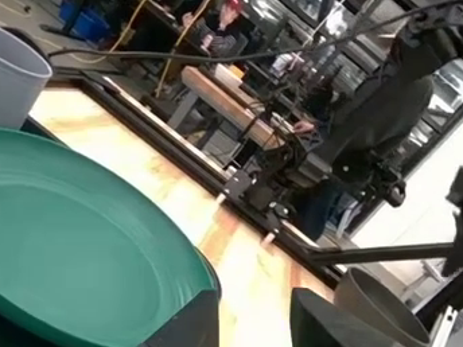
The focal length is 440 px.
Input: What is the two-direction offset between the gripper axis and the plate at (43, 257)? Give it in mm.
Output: 152 mm to the left, then 82 mm down.
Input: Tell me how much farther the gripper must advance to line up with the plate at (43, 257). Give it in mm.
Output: 223 mm.
